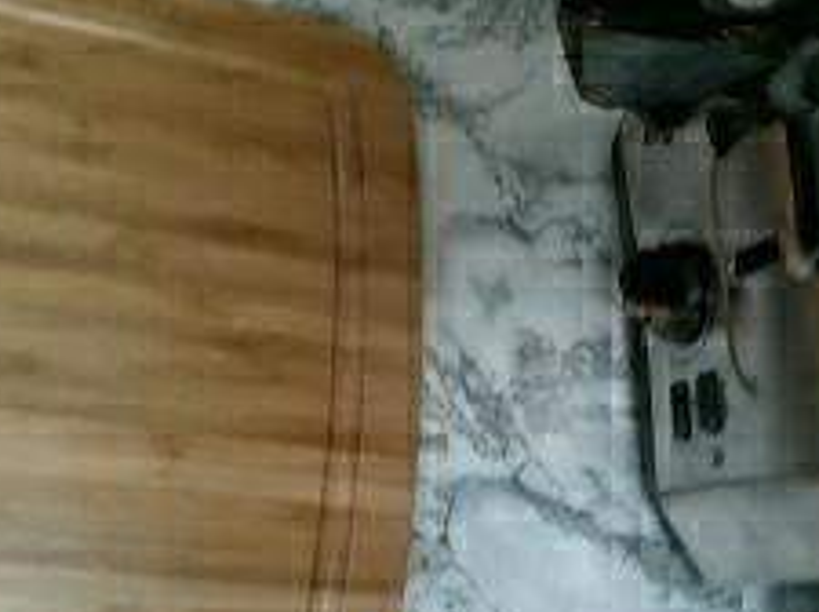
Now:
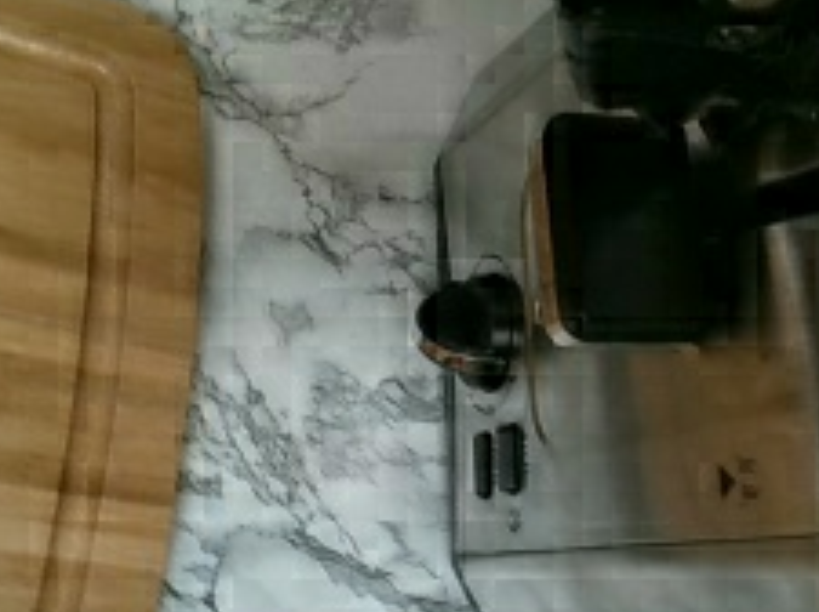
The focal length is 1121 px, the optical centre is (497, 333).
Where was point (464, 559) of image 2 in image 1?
[666, 495]
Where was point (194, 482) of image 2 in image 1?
[425, 439]
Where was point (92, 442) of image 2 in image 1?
[348, 407]
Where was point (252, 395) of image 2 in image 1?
[466, 362]
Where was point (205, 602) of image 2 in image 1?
[441, 542]
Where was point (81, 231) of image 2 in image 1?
[326, 227]
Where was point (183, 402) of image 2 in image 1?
[418, 370]
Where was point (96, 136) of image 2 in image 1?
[330, 144]
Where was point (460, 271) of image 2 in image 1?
[646, 241]
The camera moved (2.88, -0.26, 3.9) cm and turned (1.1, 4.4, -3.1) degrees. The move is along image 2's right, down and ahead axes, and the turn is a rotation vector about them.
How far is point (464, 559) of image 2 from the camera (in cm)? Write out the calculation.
Same point in image 1: (666, 495)
Lens distortion: small
Corrected for the turn = (666, 495) rotated by (-1.1, -4.4, 3.1) degrees = (570, 522)
Shift in x = 570 − 464 = 106 px
Pixels from centre = 570 − 497 = 73 px
Depth = (focal length × move right − pixels from centre × move ahead) / shift = (1121 × 2.88 − 73 × 3.9) / 106 = (3228.48 − 284.7) / 106 = 2943.78 / 106 = 27.8 cm
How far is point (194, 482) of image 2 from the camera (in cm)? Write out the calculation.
Same point in image 1: (425, 439)
Lens distortion: small
Corrected for the turn = (425, 439) rotated by (-1.1, -4.4, 3.1) degrees = (331, 455)
Shift in x = 331 − 194 = 137 px
Pixels from centre = 331 − 497 = -166 px
Depth = (focal length × move right − pixels from centre × move ahead) / shift = (1121 × 2.88 − (-166) × 3.9) / 137 = (3228.48 − (-647.4)) / 137 = 3875.88 / 137 = 28.3 cm
